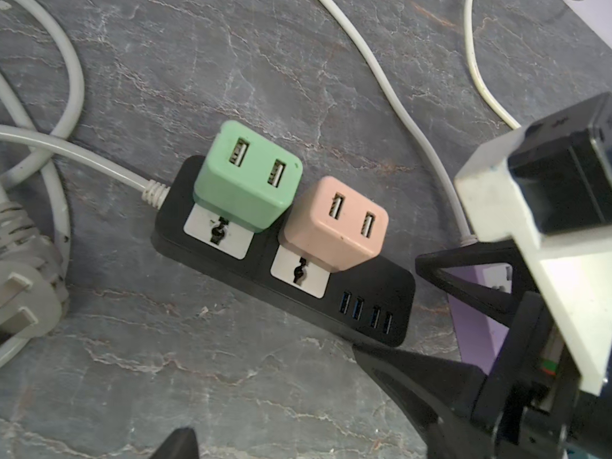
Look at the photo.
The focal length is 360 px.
A tray lid slides in from the camera's right side. Which is hidden first: the black power strip or the green plug?
Answer:
the black power strip
If a person described the black power strip as being to the left of the green plug here, did they make an error?
Answer:
yes
